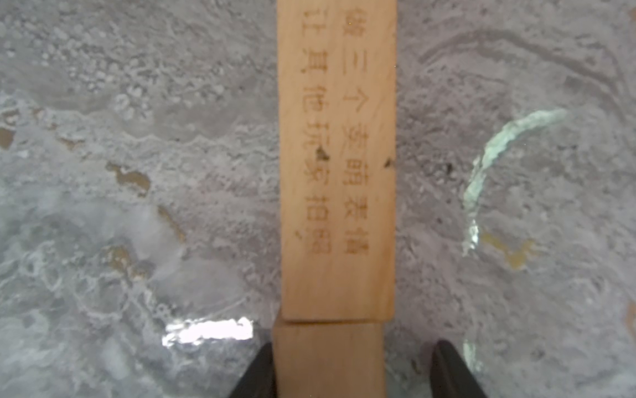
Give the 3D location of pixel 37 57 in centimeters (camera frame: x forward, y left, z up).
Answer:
(9.6, 6.9, 3.3)

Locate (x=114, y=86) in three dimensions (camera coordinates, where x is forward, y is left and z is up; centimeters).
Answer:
(9.5, 5.0, 2.6)

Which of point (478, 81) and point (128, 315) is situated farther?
point (128, 315)

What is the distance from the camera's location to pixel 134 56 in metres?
0.09

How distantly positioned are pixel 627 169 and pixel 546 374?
5.3 cm

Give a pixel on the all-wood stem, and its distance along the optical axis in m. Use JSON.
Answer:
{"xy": [339, 126], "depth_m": 0.077}

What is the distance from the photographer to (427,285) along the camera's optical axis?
9.7 cm

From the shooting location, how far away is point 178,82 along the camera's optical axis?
93 mm

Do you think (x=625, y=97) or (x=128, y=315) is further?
(x=128, y=315)

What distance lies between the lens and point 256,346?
4.13 inches

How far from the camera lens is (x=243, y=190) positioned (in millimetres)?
97

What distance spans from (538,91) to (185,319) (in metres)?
0.10

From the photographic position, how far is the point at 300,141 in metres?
0.08

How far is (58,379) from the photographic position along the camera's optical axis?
0.11 m

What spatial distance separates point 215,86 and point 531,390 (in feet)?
0.36

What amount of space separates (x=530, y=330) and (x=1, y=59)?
5.80 inches

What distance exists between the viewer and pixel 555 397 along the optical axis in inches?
3.90

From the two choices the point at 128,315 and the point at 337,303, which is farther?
the point at 128,315
